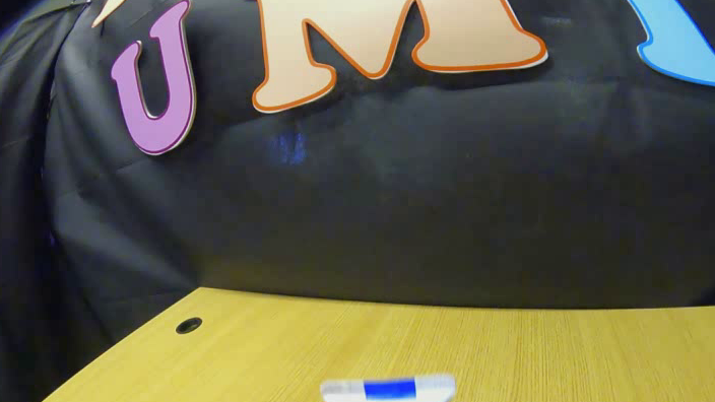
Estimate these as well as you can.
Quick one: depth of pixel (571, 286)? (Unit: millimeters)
339 millimeters
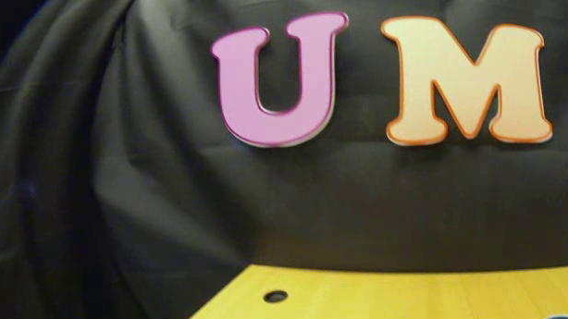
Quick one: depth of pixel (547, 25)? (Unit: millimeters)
398 millimeters
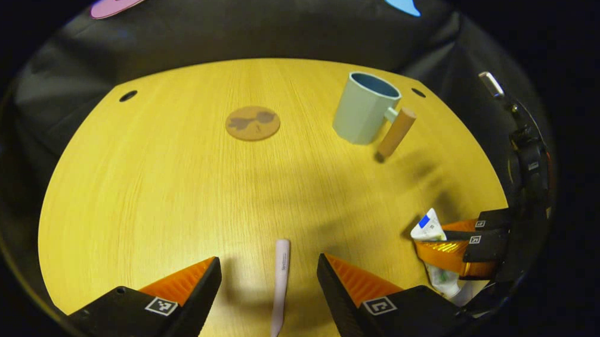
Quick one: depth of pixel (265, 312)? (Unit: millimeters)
128 millimeters
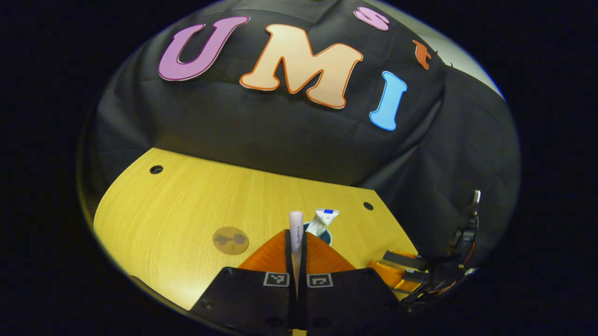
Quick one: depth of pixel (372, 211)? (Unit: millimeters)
591 millimeters
